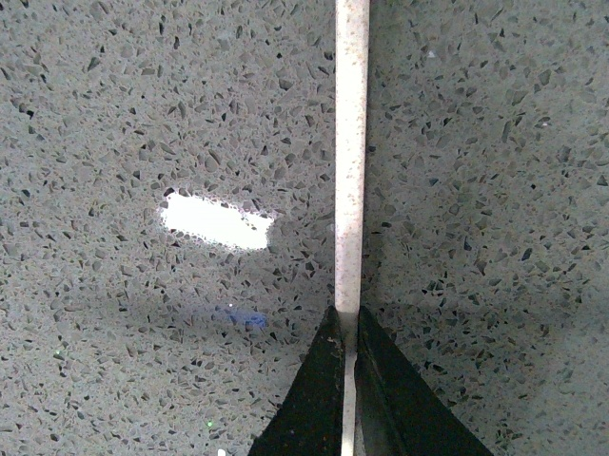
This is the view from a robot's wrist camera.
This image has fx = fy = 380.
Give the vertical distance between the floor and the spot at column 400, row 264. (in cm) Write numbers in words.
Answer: zero centimetres
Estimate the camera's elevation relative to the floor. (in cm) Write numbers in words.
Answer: ten centimetres
